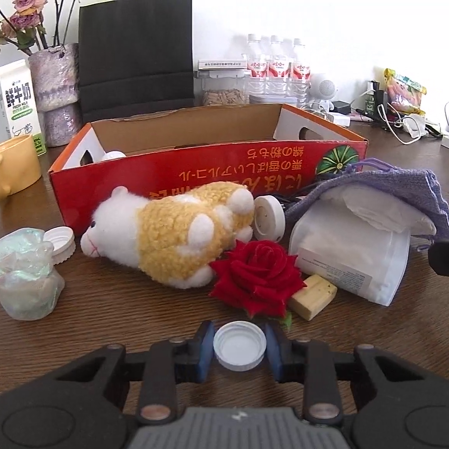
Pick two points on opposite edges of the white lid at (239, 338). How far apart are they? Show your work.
True span ≈ 2.5 cm
Edges: (239, 320), (239, 371)
Apparent span = 371 − 320 = 51 px
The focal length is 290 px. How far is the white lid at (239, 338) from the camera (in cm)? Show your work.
Distance from the camera = focal length × true span ÷ apparent span = 290 × 2.5 ÷ 51 = 14.2 cm
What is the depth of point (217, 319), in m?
0.182
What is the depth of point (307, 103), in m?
0.708
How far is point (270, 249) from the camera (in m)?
0.179
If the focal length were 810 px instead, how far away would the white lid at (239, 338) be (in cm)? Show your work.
Distance from the camera = focal length × true span ÷ apparent span = 810 × 2.5 ÷ 51 = 39.7 cm
